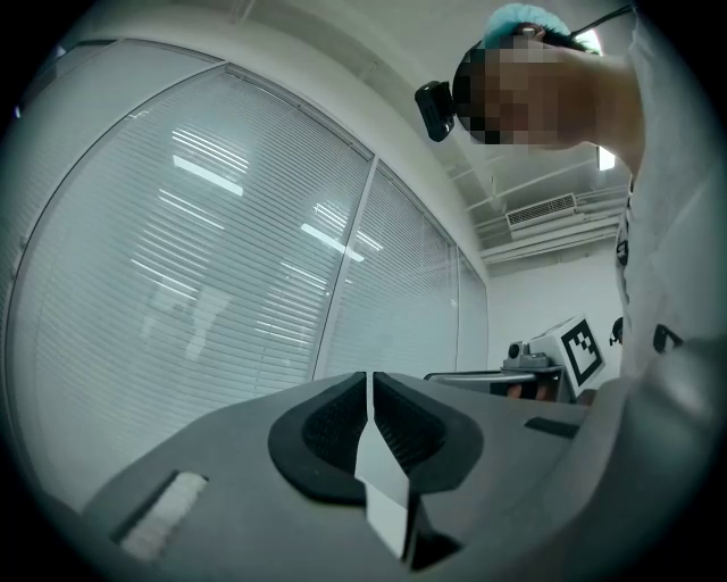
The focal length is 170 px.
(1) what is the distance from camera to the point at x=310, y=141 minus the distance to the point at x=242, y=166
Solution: 201 millimeters
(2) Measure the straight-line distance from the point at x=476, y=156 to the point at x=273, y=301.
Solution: 2241 millimeters
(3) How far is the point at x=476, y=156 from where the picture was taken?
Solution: 1349 millimeters
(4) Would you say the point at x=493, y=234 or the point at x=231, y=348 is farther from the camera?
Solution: the point at x=493, y=234
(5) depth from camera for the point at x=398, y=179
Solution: 971 millimeters
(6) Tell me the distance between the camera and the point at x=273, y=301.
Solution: 471 millimeters
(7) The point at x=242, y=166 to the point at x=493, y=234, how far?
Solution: 2776 millimeters
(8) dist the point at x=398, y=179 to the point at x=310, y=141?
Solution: 576 millimeters
